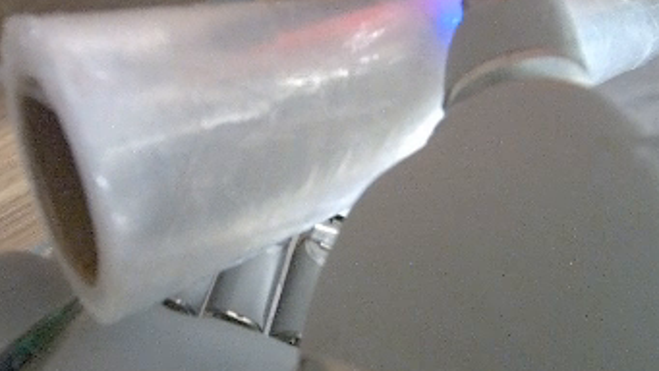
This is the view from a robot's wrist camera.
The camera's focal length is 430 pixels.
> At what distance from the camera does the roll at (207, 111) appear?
7.1 cm.
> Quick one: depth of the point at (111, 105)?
6.0 cm.
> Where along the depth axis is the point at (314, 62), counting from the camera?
8.7 cm.
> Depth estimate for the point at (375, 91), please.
9.7 cm.
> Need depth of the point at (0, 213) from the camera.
24.8 cm.
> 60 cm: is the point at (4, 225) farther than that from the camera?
No.
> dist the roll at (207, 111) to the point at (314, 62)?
2.5 cm.
